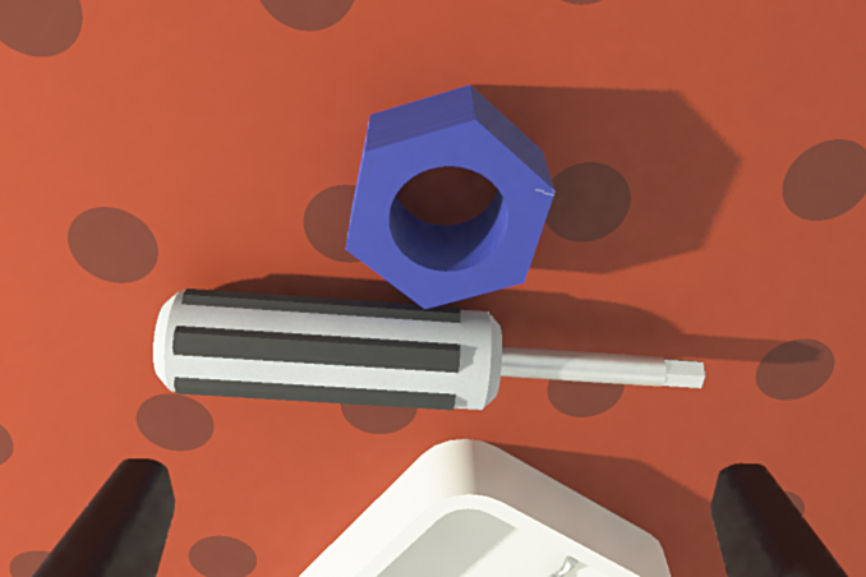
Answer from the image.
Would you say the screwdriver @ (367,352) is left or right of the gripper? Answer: Left.
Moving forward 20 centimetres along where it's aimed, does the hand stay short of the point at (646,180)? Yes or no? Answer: No.
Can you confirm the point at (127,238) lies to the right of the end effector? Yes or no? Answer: No.
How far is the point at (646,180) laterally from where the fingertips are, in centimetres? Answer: Right 4.6 centimetres.
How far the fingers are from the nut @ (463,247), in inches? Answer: Around 3.1 inches.
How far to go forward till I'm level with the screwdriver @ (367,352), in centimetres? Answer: Around 6.5 centimetres.
